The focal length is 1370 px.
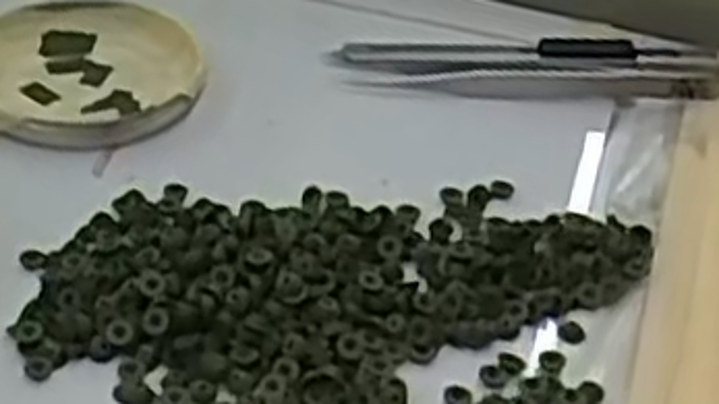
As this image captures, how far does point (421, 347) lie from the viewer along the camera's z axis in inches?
14.13

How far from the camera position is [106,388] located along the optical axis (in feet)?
1.114

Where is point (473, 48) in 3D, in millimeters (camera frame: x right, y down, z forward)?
(40, -54, 489)

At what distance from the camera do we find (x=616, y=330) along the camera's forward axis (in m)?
0.374

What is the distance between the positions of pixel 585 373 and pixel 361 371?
0.194ft

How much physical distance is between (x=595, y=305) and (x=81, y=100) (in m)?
0.176

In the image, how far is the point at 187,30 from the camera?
1.536ft

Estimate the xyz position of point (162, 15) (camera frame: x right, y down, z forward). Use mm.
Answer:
(-68, -65, 473)

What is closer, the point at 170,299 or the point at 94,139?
the point at 170,299

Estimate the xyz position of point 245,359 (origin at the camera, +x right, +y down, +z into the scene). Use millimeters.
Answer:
(-29, 39, 344)

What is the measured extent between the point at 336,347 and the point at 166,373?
0.043m

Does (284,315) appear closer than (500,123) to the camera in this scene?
Yes

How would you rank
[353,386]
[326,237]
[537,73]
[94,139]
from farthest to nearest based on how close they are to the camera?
[537,73]
[94,139]
[326,237]
[353,386]

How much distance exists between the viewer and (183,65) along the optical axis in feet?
1.493

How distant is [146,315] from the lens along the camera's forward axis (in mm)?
351

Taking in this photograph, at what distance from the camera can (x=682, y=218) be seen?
16.25 inches

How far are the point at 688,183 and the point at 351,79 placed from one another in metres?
0.114

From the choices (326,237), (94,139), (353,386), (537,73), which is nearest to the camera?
(353,386)

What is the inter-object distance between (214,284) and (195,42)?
0.135 meters

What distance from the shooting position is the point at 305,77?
18.29 inches

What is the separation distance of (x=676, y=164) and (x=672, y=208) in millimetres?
26

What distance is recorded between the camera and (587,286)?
1.266 feet

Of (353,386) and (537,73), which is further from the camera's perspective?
(537,73)
